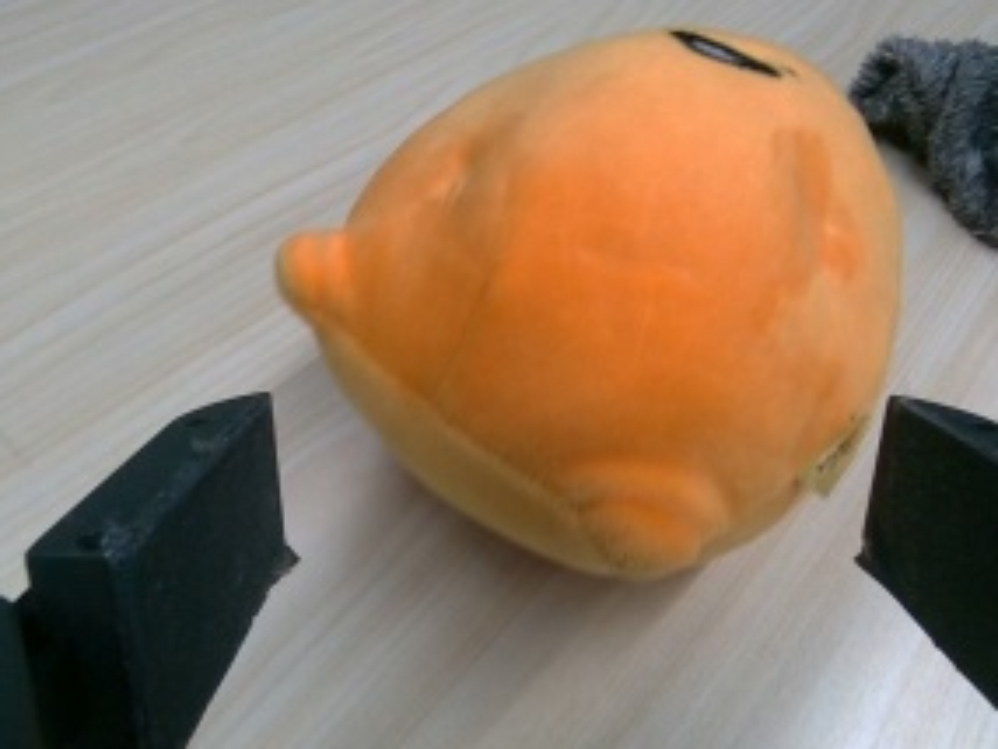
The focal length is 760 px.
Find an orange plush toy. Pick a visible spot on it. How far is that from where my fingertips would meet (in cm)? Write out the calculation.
Where the fingertips would meet: at (572, 435), depth ≈ 11.4 cm
Orange plush toy: at (607, 295), depth ≈ 13.3 cm
Forward = object depth − fingertip depth = 13.3 − 11.4 = 1.9 cm
Right of the fingertips ≈ 0.8 cm
Down from the fingertips ≈ -2.3 cm
Distance = √(forward² + right² + down²) = √(1.9² + 0.8² + (-2.3)²) = 3.1 cm
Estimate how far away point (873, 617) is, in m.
0.194
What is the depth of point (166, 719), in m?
0.069
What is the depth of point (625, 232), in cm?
13.5
